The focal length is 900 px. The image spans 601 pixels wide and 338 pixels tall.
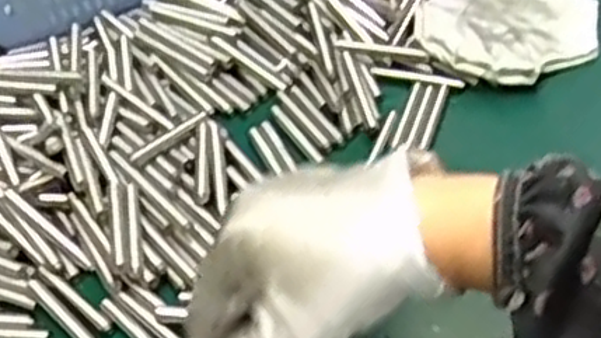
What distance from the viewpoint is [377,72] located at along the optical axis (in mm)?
565

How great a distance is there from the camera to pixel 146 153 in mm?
511

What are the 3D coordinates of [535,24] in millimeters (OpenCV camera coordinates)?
(153, -93, 578)

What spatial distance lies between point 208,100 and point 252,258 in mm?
251

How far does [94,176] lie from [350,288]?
220 millimetres

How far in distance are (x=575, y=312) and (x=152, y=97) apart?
0.325m

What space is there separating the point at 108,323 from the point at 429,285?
195mm

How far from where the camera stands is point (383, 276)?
31.1 cm

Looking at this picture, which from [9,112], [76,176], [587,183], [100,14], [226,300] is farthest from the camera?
[100,14]

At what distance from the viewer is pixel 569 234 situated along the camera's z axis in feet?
0.950

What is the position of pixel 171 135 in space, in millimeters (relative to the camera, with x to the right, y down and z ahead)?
(-72, -18, 524)

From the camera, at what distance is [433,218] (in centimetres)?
31.0

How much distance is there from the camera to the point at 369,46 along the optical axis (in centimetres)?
56.6

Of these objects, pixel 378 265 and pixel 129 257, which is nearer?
pixel 378 265

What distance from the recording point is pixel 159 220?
0.481 m

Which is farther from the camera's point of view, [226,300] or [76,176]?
[76,176]

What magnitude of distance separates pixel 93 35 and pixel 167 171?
13.0 centimetres

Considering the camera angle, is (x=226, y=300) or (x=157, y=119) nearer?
(x=226, y=300)

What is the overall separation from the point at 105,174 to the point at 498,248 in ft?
0.838

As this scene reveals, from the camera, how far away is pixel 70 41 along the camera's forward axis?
57.4 cm

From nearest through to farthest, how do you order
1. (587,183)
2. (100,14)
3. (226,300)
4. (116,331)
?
(587,183)
(226,300)
(116,331)
(100,14)

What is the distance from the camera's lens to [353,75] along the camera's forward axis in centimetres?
54.7

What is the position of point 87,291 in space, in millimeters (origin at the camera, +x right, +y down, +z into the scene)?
(-105, 61, 463)
